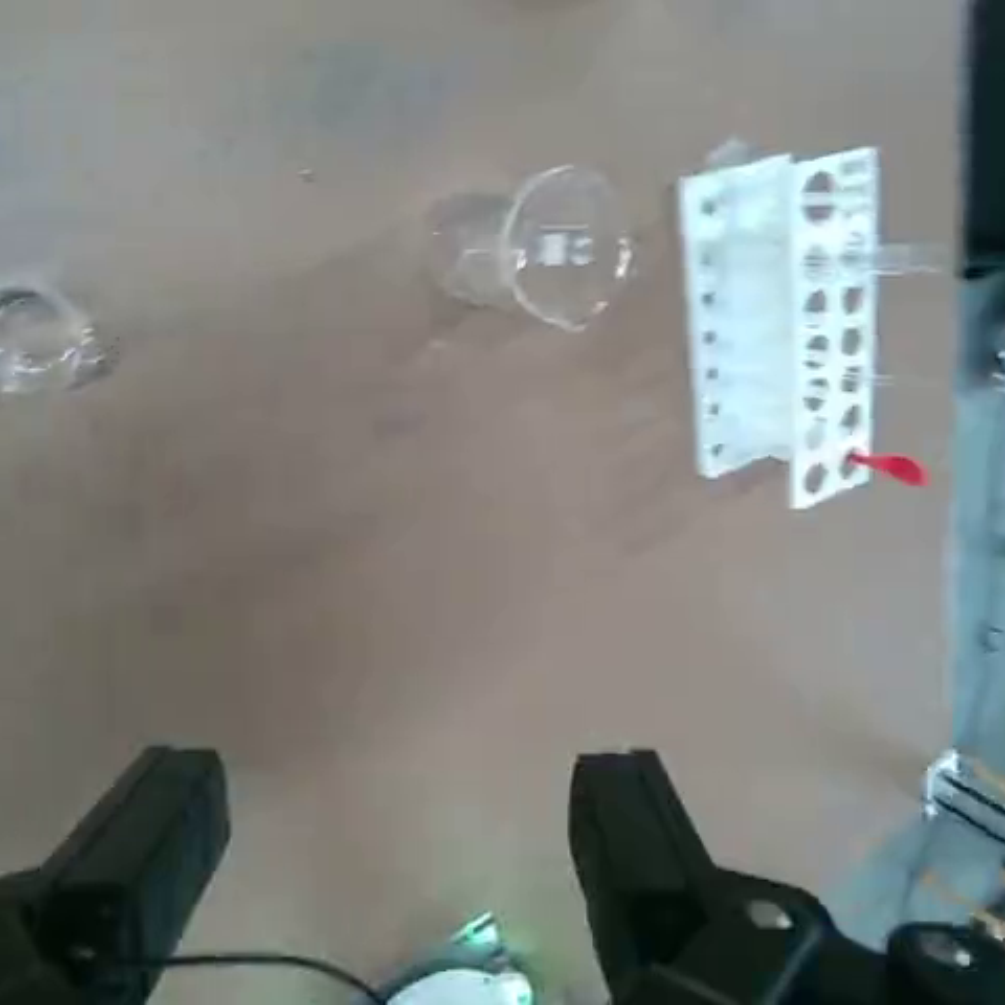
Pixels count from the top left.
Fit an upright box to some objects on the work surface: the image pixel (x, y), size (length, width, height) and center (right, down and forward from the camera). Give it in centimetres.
clear plastic cup: [557, 250]; [8.0, 7.5, 10.1]; [1.0, -14.3, 45.6] cm
white test tube rack: [782, 252]; [21.8, 8.8, 10.0]; [19.4, -12.1, 57.4] cm

